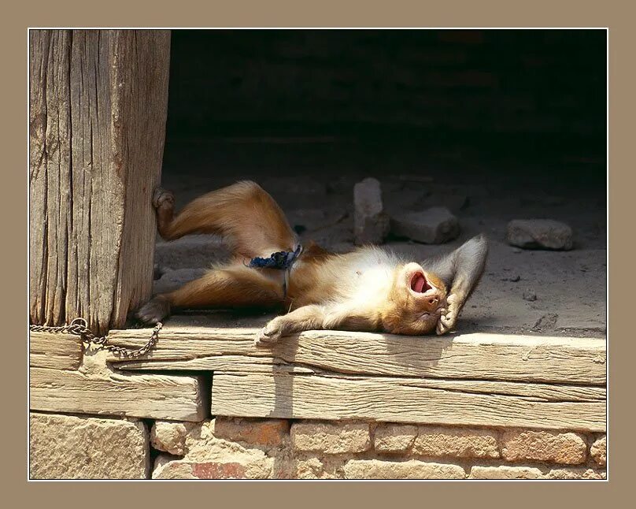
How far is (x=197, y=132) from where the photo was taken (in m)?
10.3

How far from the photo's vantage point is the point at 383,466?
534cm

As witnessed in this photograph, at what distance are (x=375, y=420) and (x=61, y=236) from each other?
80.7 inches

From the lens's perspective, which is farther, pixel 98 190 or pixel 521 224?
pixel 521 224

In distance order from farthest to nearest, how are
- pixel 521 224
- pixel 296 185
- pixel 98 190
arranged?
pixel 296 185, pixel 521 224, pixel 98 190

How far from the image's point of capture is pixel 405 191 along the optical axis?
8.88m

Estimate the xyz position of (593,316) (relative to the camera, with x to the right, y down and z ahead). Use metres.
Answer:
(1.70, 0.38, 5.72)

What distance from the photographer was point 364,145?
392 inches

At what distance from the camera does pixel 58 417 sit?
5.49 m

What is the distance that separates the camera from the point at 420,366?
17.1 feet

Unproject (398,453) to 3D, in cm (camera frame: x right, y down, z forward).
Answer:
(46, 114, 535)

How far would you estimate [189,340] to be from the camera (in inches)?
211

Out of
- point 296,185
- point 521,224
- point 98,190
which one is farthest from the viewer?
point 296,185

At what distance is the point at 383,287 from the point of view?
5.47 m

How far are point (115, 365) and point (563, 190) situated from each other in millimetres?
5165

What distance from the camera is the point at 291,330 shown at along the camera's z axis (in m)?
5.27

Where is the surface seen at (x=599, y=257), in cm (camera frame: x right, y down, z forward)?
(219, 2, 724)

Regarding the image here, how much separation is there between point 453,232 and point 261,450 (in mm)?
3063

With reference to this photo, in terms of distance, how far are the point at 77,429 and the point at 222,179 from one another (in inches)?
159

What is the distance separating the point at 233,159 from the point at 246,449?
4.78 metres

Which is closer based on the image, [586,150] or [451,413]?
[451,413]

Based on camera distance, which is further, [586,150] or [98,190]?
[586,150]

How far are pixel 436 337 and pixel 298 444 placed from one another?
101cm
